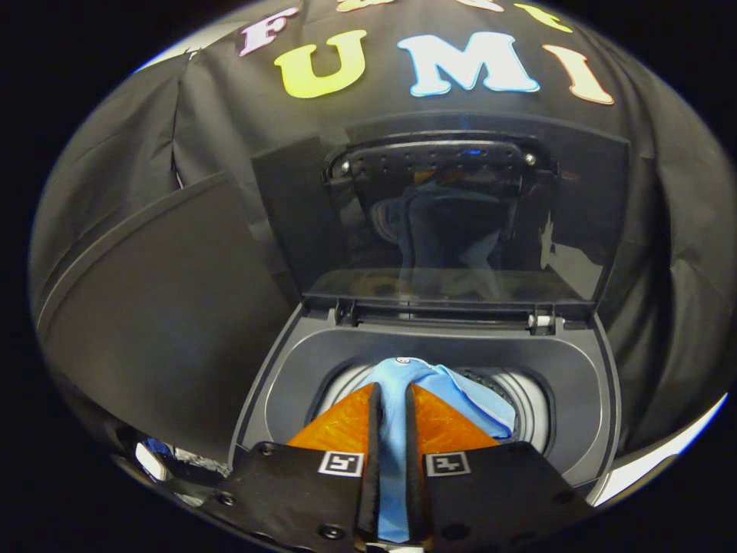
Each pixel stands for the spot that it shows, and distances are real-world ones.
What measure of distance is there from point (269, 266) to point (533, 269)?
33.9 centimetres

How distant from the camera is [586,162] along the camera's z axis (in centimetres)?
11.4

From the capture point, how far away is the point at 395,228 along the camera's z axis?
240mm

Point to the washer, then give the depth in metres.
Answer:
[284,383], 0.233 metres

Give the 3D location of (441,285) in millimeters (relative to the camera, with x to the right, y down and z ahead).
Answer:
(82, 11, 273)

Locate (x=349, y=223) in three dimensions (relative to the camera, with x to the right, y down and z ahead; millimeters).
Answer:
(-20, -61, 251)

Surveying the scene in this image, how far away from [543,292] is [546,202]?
115mm

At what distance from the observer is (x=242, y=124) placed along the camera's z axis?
62.6 centimetres

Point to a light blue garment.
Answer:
(393, 453)

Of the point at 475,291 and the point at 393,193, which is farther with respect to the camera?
the point at 475,291

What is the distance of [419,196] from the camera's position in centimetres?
20.5

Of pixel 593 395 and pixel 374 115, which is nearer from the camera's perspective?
pixel 593 395

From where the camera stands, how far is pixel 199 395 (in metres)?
0.203

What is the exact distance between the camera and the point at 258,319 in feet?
1.057

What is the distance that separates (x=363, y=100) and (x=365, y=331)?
0.705m

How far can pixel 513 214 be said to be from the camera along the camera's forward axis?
182mm

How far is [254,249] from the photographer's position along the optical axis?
32.7 cm

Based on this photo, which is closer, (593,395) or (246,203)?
(593,395)

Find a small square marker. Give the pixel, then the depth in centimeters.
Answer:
[340, 463], 5.7 centimeters

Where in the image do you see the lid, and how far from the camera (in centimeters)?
(452, 230), 22.0 centimeters

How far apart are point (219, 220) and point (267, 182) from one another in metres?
0.097
